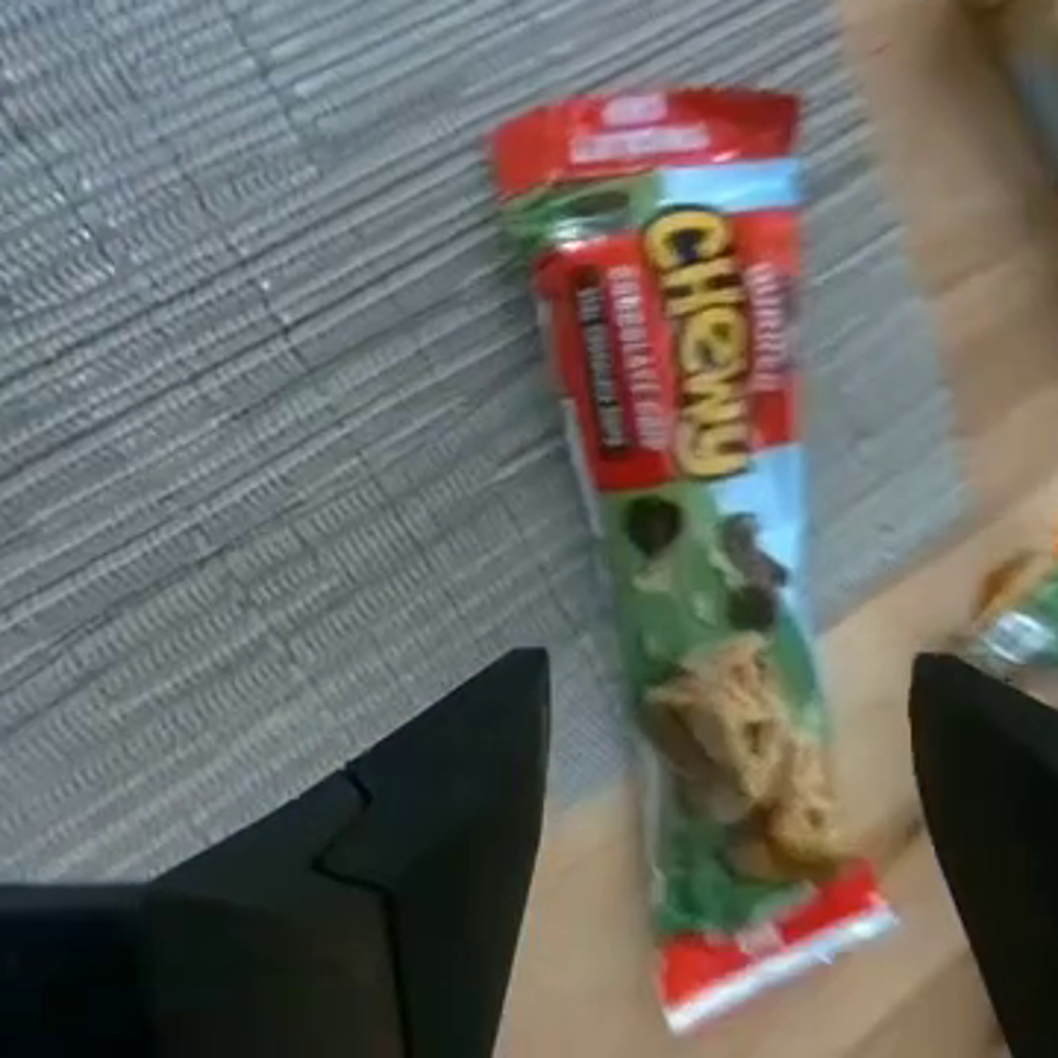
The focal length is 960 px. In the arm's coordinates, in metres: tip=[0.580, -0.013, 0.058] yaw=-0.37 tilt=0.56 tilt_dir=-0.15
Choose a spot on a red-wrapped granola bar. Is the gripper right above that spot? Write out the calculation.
Red-wrapped granola bar: at (697, 530)
Going straight down, the gripper lands at: (672, 660)
Gap right in the image: about 0.003 m
Gap up in the image: about 0.017 m
Image right, in the arm's axes = (cos(yaw), sin(yaw)) = (cos(-0.37), sin(-0.37)) = (0.932, -0.362)
Image up, in the arm's axes = (-sin(yaw), cos(yaw)) = (0.362, 0.932)
Move = gap right * image right + gap up * image up = 0.003 * (0.932, -0.362) + 0.017 * (0.362, 0.932) = (0.009, 0.015) m
Target = tip + move = (0.580, -0.013) + (0.009, 0.015) = (0.589, 0.002) m
Distance to move = sqrt(0.009^2 + 0.015^2) = 0.017 m
Lined up (within 0.02 m)? 0.017 < 0.02, so yes
